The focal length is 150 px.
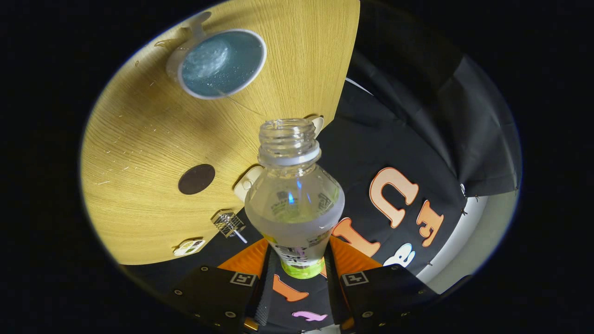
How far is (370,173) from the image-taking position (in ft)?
2.390

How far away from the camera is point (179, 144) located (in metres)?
0.178

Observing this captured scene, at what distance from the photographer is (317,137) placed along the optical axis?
2.585ft

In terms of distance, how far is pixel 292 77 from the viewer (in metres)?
0.266

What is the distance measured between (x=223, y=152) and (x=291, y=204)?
286 mm

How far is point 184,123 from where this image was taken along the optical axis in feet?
0.522

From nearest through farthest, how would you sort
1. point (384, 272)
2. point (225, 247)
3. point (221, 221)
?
point (384, 272) → point (221, 221) → point (225, 247)

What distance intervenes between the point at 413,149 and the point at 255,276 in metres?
1.061

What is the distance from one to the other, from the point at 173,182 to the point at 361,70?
3.332 feet

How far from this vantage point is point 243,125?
286 mm

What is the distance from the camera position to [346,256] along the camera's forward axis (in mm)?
96

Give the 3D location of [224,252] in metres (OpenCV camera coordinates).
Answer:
(-0.376, 0.448, 0.580)

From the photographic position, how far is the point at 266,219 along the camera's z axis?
7.5 centimetres

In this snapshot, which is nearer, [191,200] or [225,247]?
[191,200]

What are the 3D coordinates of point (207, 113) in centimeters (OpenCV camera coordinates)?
(-14.5, -10.5, 18.5)

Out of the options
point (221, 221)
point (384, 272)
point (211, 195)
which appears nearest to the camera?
point (384, 272)

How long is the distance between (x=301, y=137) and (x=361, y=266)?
0.102 metres

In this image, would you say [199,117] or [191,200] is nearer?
[199,117]

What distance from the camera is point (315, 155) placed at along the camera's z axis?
0.243 ft

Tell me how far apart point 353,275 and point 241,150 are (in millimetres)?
361

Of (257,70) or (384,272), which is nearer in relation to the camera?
(384,272)

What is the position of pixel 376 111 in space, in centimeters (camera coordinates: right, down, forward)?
(48.5, -46.0, 82.4)

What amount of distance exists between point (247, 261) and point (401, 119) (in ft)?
3.487
